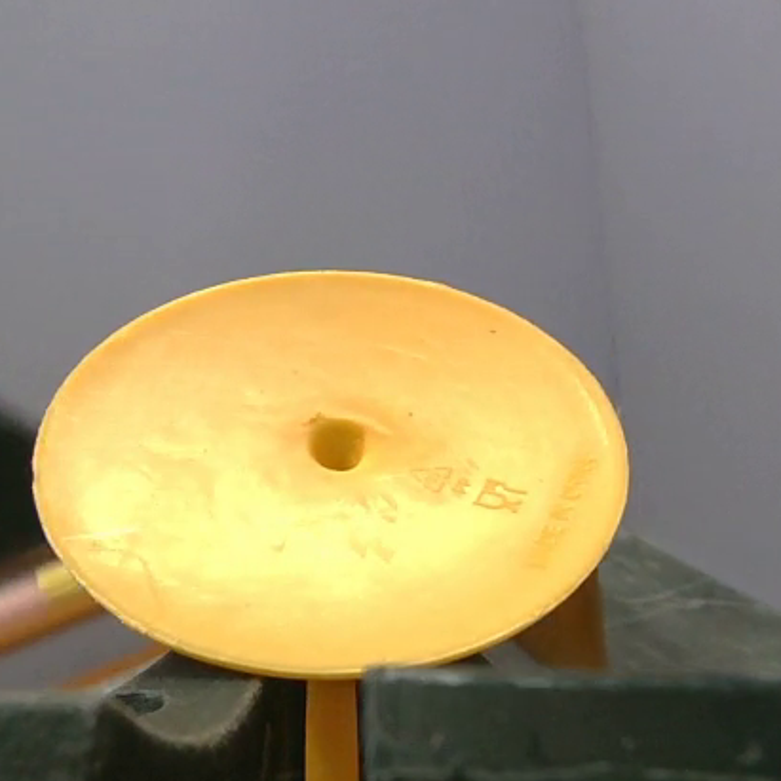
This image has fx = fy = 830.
Query: Does a 3 cm opening suffice to grasp the orange disc across its width?
Result: no
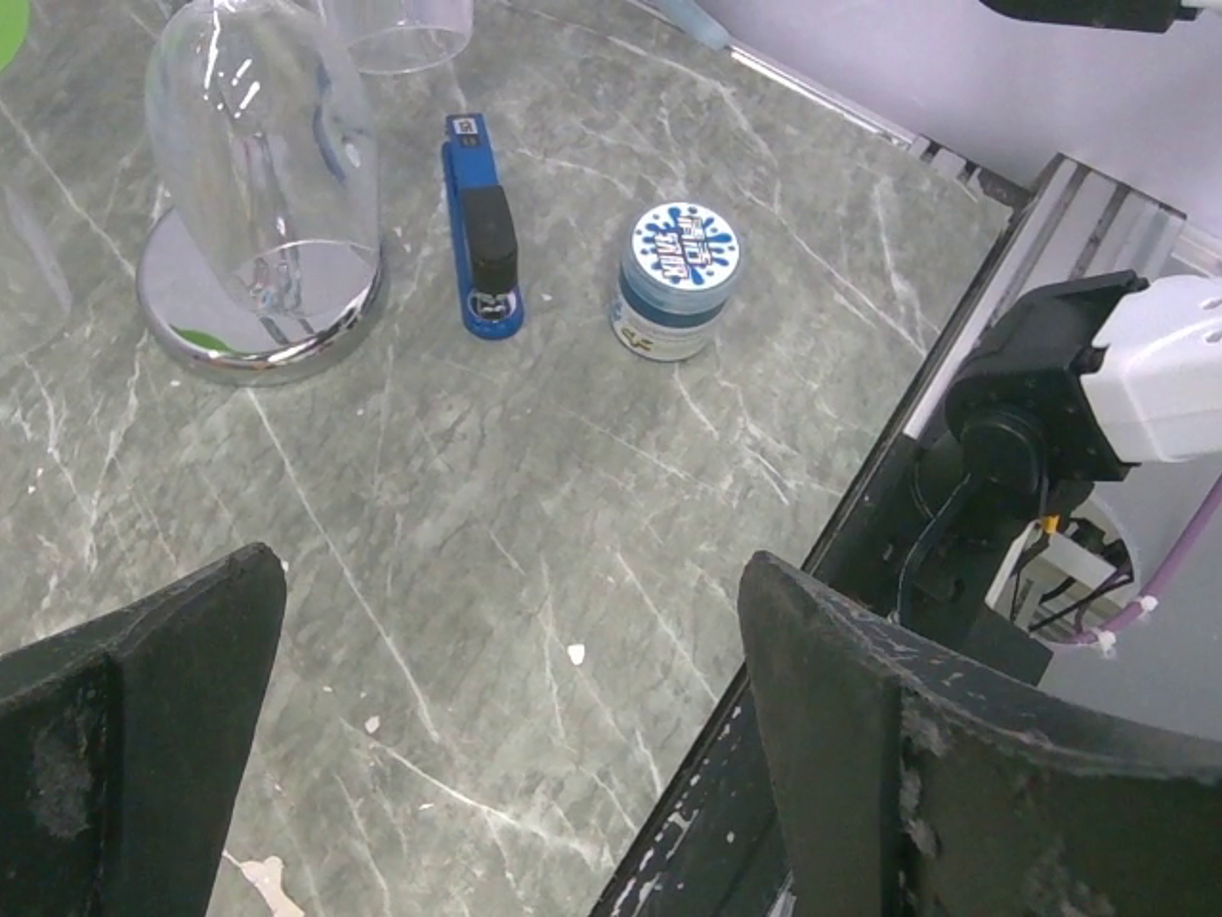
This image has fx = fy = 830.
Query: Does a 9 cm opening suffice to grasp the blue-and-white tin across its width?
Result: yes
